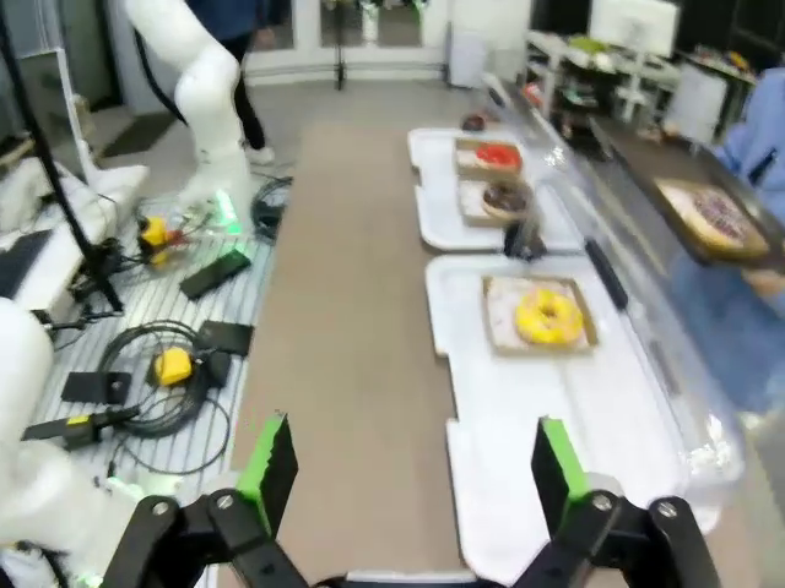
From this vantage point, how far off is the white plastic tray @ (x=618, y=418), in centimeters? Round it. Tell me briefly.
Roughly 48 cm.
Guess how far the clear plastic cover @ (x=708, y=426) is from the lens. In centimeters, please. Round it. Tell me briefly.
Estimated at 27 cm.
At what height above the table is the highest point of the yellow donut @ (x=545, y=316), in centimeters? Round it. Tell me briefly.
It reaches 4 cm.
